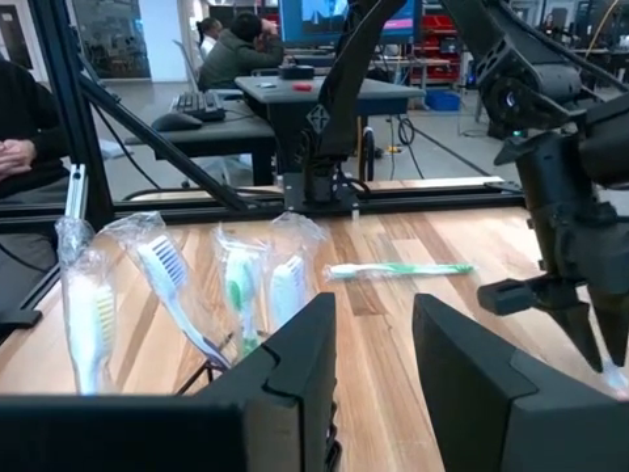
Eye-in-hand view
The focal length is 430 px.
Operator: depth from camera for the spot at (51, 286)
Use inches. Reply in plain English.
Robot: It's 21.6 inches away.
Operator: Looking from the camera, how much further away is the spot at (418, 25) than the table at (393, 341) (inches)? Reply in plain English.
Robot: Approximately 20.3 inches.
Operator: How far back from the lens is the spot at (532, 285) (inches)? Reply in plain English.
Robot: The depth is 14.5 inches.
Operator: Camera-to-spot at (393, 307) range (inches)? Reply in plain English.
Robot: 19.1 inches.
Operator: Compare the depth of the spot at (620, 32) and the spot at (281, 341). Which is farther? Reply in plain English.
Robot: Looks like the spot at (620, 32).
